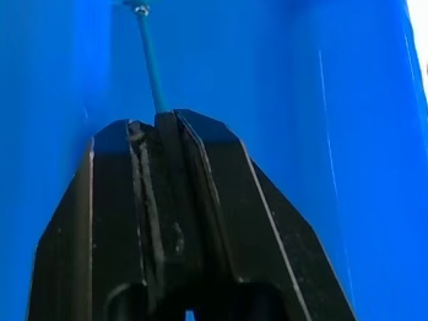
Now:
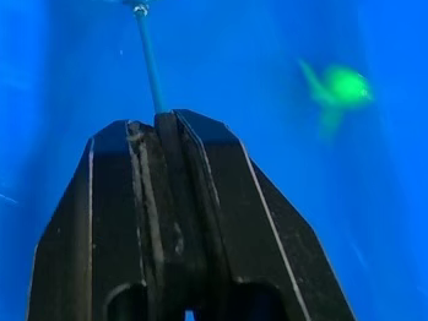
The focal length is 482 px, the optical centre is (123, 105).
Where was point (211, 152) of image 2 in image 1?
on the gripper
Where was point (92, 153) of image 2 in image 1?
on the gripper
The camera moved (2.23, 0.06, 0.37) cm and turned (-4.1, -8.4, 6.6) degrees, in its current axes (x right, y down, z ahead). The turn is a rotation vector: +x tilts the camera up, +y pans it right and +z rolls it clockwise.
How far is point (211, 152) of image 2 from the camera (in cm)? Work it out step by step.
In image 1: it moves with the camera, so can't triangulate
Estimated depth ≈ 7.0 cm
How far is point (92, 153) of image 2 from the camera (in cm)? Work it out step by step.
In image 1: it moves with the camera, so can't triangulate
Estimated depth ≈ 7.3 cm
